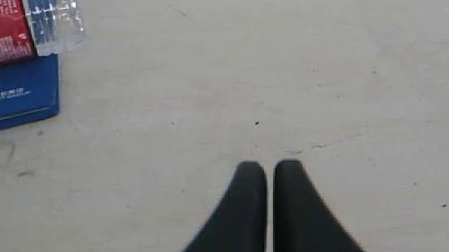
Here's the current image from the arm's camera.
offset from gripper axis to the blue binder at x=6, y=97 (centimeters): left by 18.3 / down by 8.9
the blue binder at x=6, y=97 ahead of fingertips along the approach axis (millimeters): 245
